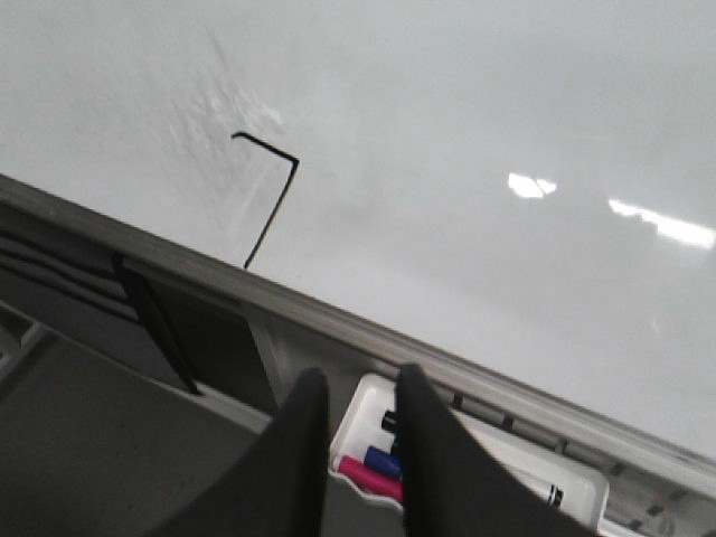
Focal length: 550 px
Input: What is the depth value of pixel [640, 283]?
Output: 26.7 cm
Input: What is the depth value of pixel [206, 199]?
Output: 34.8 cm
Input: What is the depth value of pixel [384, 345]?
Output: 31.8 cm
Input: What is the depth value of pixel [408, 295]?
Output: 31.0 cm
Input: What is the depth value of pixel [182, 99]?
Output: 34.1 cm
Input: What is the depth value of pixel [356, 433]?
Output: 44.4 cm
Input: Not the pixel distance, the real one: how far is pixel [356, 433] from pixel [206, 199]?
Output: 22.4 cm
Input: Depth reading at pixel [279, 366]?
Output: 52.3 cm
